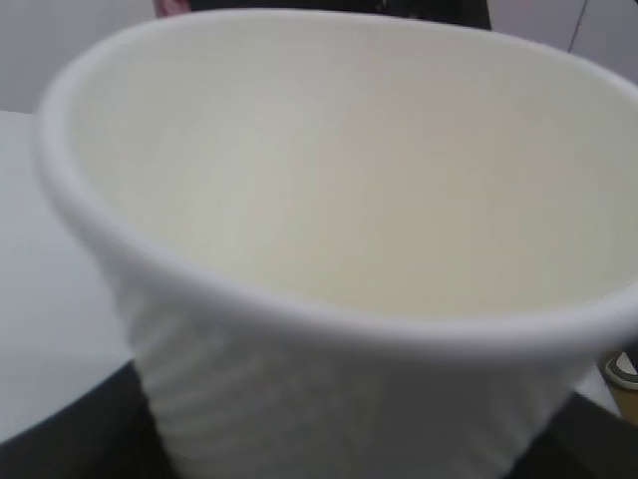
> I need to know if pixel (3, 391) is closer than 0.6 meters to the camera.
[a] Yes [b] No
[a]
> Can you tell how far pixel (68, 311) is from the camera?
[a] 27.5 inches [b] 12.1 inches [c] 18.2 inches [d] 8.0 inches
[b]
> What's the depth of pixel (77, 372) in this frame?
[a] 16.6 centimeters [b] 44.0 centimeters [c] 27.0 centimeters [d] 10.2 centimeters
[c]
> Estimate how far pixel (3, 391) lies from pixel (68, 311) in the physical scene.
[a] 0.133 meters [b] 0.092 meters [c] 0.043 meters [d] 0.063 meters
[d]
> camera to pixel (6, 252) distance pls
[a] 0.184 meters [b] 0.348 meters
[b]
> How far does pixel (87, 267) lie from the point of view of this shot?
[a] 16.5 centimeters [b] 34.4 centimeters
[b]
